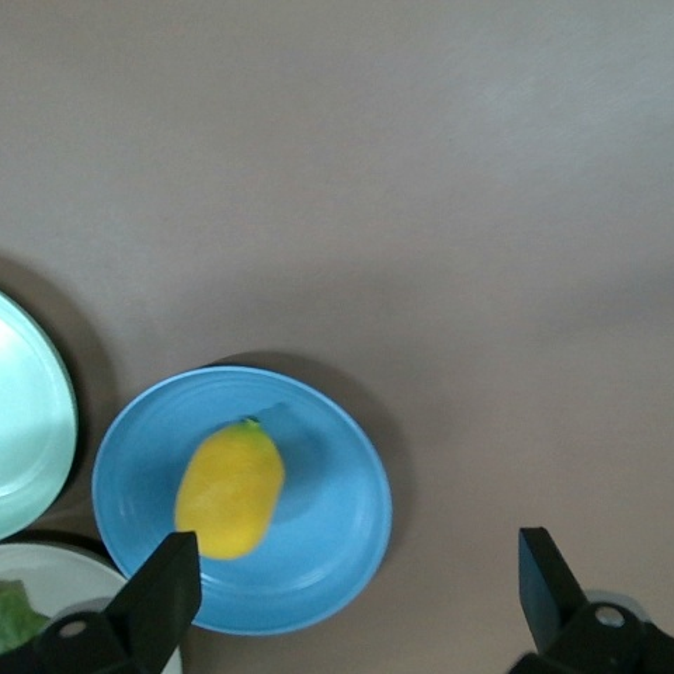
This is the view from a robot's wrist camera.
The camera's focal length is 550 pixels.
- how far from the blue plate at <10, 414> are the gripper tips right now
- 0.312 m, roughly.
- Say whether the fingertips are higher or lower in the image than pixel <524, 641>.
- In the image, the fingertips appear higher than pixel <524, 641>.
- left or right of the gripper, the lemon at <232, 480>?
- Confirmed: left.
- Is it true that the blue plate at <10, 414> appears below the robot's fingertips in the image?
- No.
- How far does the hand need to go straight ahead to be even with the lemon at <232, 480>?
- I'd say 0.146 m.
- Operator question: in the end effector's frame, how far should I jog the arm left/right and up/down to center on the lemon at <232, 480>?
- Shift 0.082 m to the left and 0.039 m down.
